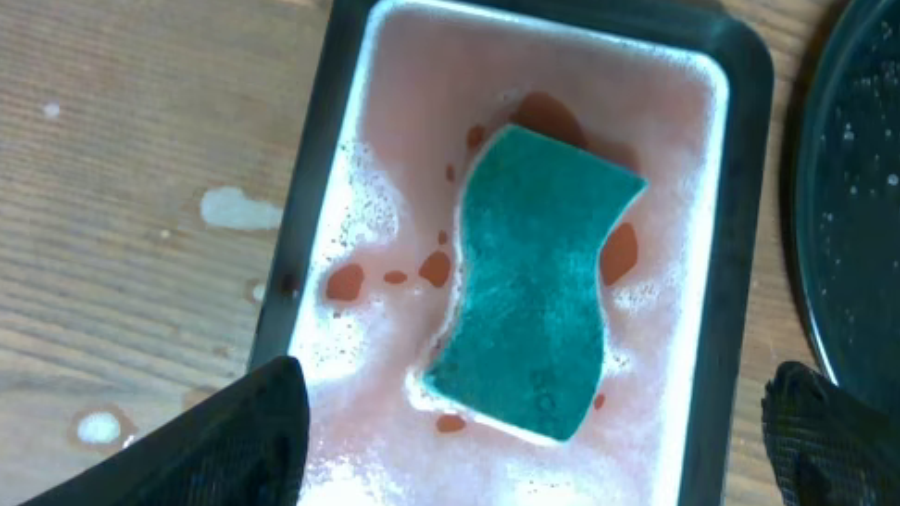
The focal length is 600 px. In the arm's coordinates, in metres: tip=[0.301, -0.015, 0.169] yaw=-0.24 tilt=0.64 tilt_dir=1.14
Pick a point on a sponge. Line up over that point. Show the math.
Sponge: pixel (537, 280)
Where the gripper would land: (483, 323)
Error right in the picture ≈ 0.022 m
Error up in the picture ≈ 0.017 m
Picture right, in the arm's axes = (cos(yaw), sin(yaw)) = (cos(-0.24), sin(-0.24)) = (0.971, -0.238)
Picture up, in the arm's axes = (-sin(yaw), cos(yaw)) = (0.238, 0.971)
Move = error right × picture right + error up × picture up = 0.022 × (0.971, -0.238) + 0.017 × (0.238, 0.971) = (0.025, 0.011) m
Target = tip + move = (0.301, -0.015) + (0.025, 0.011) = (0.326, -0.004) m
Length of the move = √(0.025² + 0.011²) = 0.027 m
Already lined up (within 0.02 m)? 0.027 ≥ 0.02, so no
